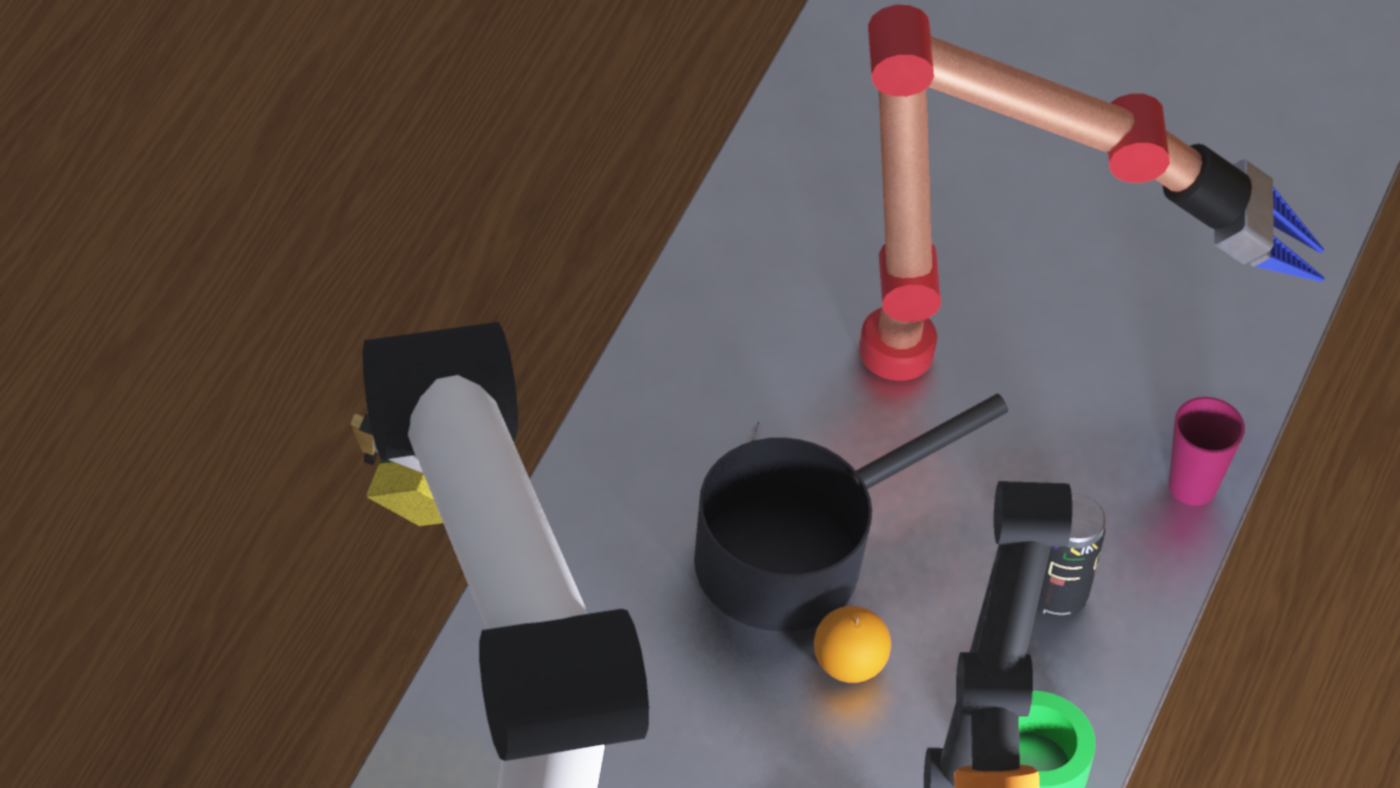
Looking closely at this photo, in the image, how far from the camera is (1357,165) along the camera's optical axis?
4788 mm

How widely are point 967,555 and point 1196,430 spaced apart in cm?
27.0

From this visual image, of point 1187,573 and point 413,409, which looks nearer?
point 413,409

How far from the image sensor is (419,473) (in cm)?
400.4

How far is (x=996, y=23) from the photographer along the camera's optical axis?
487.5 centimetres

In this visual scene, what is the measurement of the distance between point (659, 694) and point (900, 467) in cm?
33.1

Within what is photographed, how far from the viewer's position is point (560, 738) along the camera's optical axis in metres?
3.441

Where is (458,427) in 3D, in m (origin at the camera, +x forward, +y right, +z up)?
(3.665, -0.200, -0.028)

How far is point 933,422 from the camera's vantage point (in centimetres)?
452.1

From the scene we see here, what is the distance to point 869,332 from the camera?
4.542m

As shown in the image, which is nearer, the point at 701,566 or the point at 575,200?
the point at 701,566

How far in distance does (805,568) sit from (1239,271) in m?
0.628

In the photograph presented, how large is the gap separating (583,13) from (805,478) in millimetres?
1737

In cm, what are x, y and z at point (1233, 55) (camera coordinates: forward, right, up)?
(487.4, 58.8, 37.3)

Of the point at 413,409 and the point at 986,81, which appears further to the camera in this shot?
the point at 986,81

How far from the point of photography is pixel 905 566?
440.4 cm

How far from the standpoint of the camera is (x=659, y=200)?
5821 millimetres
